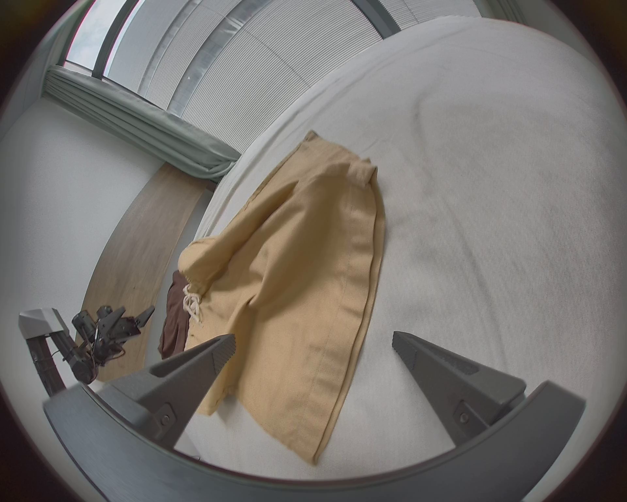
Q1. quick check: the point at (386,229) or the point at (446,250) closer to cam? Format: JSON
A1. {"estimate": "point at (446,250)"}

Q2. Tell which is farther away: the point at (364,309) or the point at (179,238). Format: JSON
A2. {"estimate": "point at (179,238)"}

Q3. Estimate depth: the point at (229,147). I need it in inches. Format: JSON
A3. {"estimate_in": 41.5}

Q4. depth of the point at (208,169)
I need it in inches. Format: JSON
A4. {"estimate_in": 41.2}

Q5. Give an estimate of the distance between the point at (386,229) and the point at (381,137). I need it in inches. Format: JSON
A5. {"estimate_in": 4.5}

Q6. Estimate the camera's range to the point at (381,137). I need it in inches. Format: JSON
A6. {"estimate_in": 6.1}

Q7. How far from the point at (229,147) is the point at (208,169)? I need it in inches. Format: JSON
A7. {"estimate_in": 9.0}

